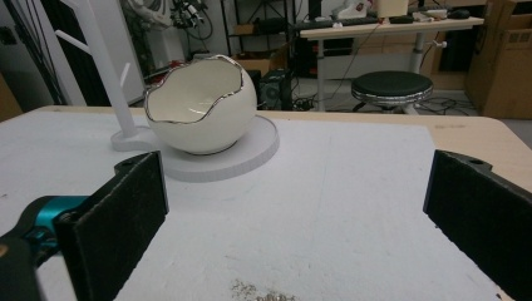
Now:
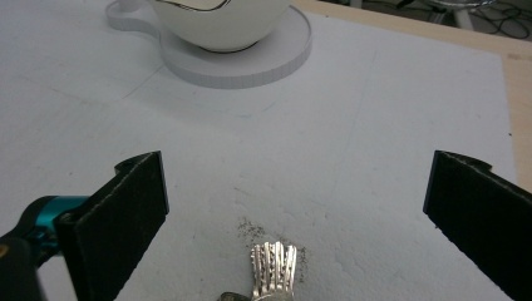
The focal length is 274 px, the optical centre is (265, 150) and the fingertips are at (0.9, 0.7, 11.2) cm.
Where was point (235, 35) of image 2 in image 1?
[216, 138]
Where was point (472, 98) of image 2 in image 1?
[412, 157]
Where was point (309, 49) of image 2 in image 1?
[277, 143]
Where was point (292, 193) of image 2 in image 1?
[277, 252]
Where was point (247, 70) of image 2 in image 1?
[229, 164]
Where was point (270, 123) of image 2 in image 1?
[252, 201]
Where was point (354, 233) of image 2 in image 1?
[336, 276]
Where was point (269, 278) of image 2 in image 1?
out of view
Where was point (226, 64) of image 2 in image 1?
[211, 162]
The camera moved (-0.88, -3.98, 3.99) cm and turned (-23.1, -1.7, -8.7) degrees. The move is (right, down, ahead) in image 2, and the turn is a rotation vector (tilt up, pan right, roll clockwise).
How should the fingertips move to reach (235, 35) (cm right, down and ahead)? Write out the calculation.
Same point in image 1: (216, 138)
Lens distortion: small
Without the rotation = (216, 138) rotated by (23.1, 1.7, 8.7) degrees = (231, 12)
Parallax in y = 12 - 35 = -23 px
Pixels from centre = 12 - 150 = -138 px
Depth = (focal length * move down - pixels from centre * move ahead) / parallax = (274 * (-3.98) - (-138) * 3.99) / (-23) = (-1090.52 - (-550.62)) / (-23) = -539.9 / (-23) = 23.5 cm
Right of the camera = (x - centre x) * depth / focal length = (235 - 265) * 23.5 / 274 = -2.6 cm
Down from the camera = (y - centre y) * depth / focal length = (35 - 150) * 23.5 / 274 = -9.9 cm
From the fingertips = (right, down, depth) - fingertips = (-2.6, -9.9, 23.5) - (0.9, 0.7, 11.2) = (-3.5, -10.6, 12.3) cm
Between the fingers? no
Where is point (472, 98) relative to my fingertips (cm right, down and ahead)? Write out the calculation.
Same point in image 1: (412, 157)
Lens distortion: small
Without the rotation = (412, 157) rotated by (23.1, 1.7, 8.7) degrees = (437, 67)
Parallax in x = 437 - 472 = -35 px
Pixels from centre = 437 - 265 = 172 px
Depth = (focal length * move right - pixels from centre * move ahead) / parallax = (274 * (-0.88) - 172 * 3.99) / (-35) = (-241.12 - 686.28) / (-35) = -927.4 / (-35) = 26.5 cm
Right of the camera ~ 20.3 cm
Down from the camera ~ -5.1 cm
From the fingertips = (right, down, depth) - fingertips = (20.3, -5.1, 26.5) - (0.9, 0.7, 11.2) = (19.4, -5.8, 15.3) cm
Between the fingers? no
